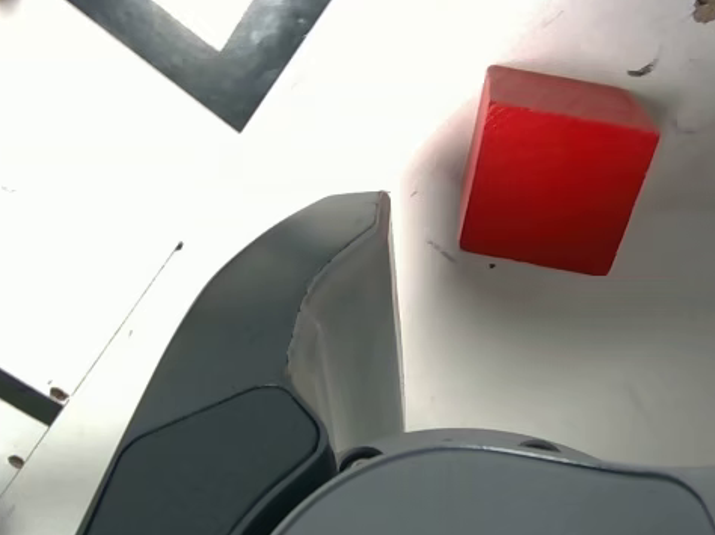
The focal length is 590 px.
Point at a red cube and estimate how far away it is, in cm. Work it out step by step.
Position in the image: (555, 169)
Edges: (470, 156), (640, 188)
Size in the image = sqrt((640 - 470)^2 + (188 - 156)^2) = 173 px
Real size: about 4.1 cm
Distance = focal length * real size / size in the image = 590 * 4.1 / 173 = 14.0 cm
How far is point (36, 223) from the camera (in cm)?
22.1
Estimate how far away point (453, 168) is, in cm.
18.5
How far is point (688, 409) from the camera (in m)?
0.218
